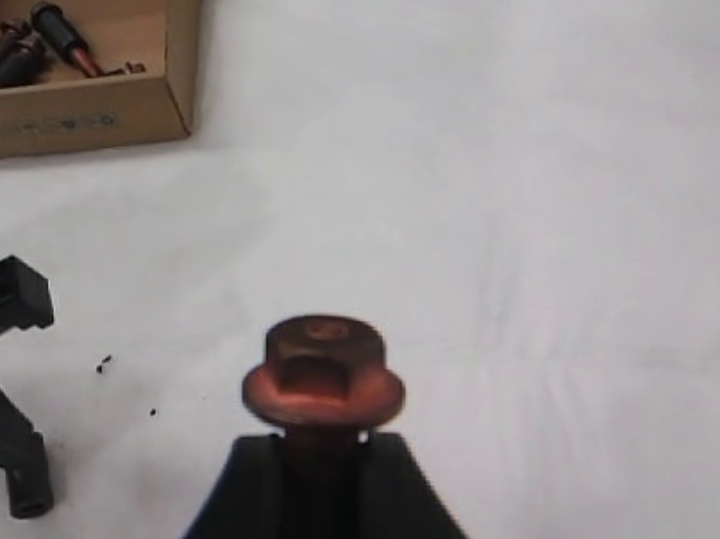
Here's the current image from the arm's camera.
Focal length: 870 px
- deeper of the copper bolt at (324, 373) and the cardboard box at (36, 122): cardboard box
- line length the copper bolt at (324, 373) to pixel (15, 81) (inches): 17.9
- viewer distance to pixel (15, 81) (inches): 19.5
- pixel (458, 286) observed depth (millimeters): 417
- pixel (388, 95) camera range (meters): 0.479
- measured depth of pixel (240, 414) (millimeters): 394
